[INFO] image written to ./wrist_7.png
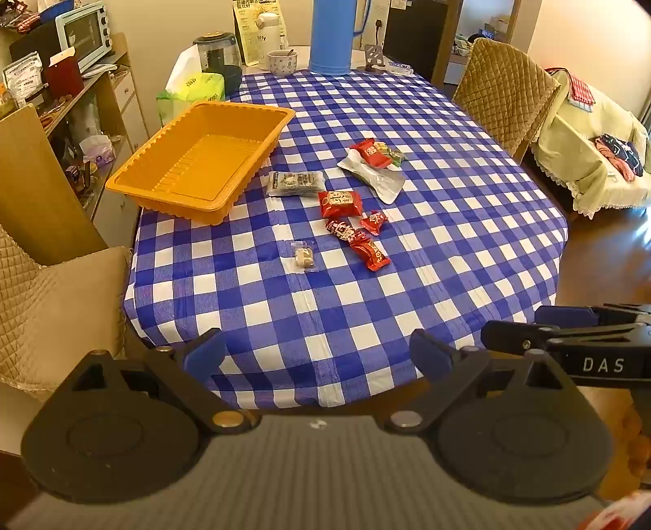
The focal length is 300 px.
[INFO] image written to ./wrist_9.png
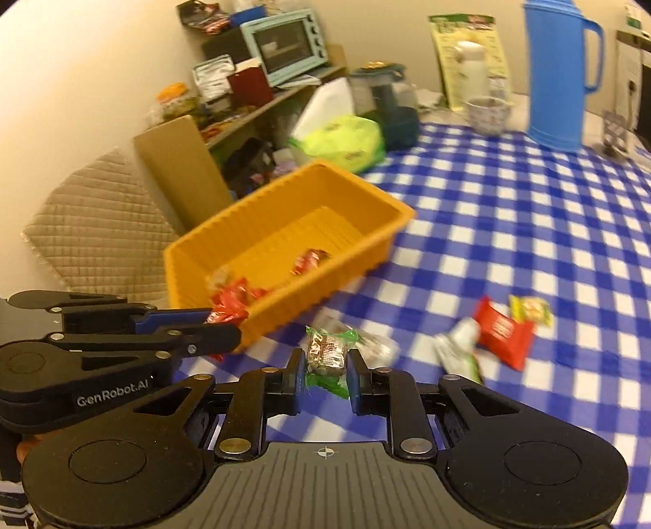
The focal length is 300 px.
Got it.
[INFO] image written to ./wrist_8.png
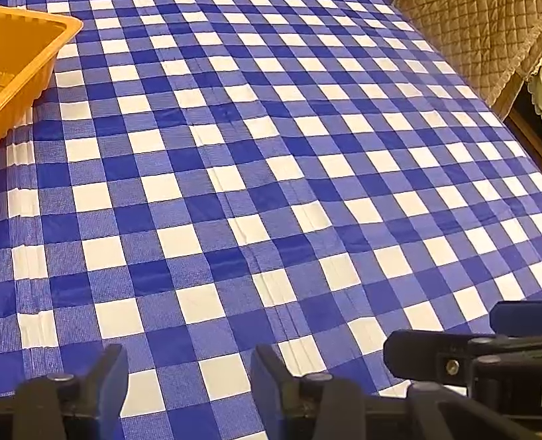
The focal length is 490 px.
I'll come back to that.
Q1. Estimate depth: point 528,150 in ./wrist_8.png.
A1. Estimated at 82.2 inches.

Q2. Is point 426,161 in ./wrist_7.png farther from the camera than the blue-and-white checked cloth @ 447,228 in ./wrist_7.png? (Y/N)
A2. Y

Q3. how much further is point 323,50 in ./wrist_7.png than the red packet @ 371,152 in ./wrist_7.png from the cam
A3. 9.6 inches, approximately.

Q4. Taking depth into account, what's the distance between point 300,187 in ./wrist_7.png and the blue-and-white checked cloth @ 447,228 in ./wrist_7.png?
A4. Around 9.0 inches, point to point.

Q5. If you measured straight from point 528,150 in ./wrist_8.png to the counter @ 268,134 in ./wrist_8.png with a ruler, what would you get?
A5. My estimate is 80.9 inches.

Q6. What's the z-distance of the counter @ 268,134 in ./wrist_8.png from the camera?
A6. The depth is 18.0 inches.

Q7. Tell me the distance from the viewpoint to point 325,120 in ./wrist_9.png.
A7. 19.1 inches, roughly.

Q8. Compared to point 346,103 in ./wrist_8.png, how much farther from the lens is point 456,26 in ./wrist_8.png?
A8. Around 21.4 inches, I think.

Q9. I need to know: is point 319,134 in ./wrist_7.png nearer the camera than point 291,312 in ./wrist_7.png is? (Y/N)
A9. N

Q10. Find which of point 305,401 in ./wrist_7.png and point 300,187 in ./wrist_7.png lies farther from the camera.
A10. point 300,187 in ./wrist_7.png

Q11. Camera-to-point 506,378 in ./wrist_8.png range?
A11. I'd say 4.5 inches.

